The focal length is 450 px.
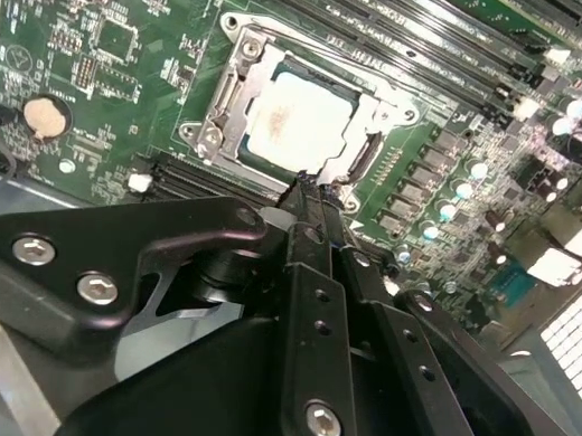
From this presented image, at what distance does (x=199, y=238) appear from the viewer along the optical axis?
95 millimetres

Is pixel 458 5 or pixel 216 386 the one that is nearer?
pixel 216 386

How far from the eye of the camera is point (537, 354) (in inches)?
9.21

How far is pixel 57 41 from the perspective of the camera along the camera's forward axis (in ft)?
0.662

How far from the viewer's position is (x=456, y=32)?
0.198 metres

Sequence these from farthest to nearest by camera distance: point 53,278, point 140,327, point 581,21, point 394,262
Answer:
1. point 394,262
2. point 581,21
3. point 140,327
4. point 53,278

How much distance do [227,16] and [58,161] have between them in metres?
0.117

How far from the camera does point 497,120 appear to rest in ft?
0.677

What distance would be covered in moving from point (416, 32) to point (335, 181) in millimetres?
78

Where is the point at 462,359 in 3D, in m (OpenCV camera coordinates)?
(0.039, 0.032, 0.101)

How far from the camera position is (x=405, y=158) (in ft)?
0.751

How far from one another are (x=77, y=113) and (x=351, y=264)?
170 mm

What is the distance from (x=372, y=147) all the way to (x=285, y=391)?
17.5cm

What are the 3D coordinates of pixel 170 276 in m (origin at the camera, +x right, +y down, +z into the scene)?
(-0.026, 0.013, 0.095)

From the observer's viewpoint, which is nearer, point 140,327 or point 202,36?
point 140,327

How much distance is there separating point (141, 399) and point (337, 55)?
0.179m

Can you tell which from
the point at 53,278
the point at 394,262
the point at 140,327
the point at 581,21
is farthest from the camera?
the point at 394,262

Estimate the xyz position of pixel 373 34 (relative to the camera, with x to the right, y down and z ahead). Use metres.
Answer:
(0.036, -0.081, 0.198)

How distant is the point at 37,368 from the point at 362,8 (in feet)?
0.606

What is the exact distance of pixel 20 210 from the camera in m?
0.218

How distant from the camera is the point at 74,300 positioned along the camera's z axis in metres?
0.064

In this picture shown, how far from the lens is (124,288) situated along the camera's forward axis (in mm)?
71

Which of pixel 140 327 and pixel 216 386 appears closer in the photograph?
pixel 216 386
